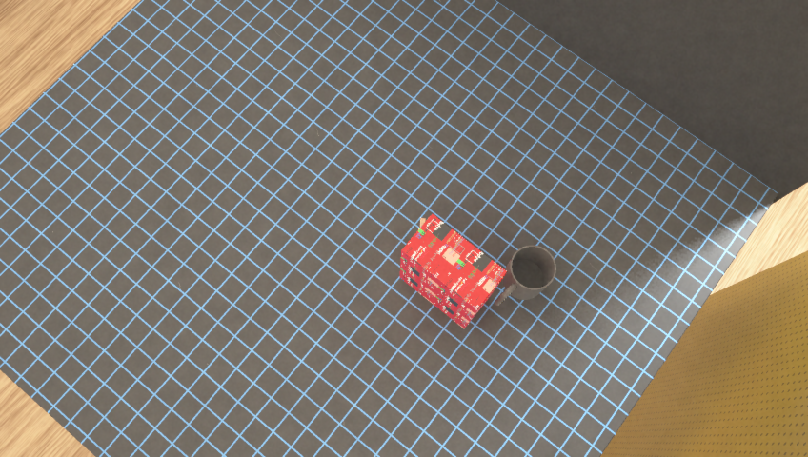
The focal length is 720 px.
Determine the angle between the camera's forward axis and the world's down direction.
16 degrees
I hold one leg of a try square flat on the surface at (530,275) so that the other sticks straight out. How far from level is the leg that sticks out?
90 degrees
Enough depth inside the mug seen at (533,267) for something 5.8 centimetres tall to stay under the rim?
yes
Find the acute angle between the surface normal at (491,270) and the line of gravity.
0 degrees
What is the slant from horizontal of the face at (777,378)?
90 degrees
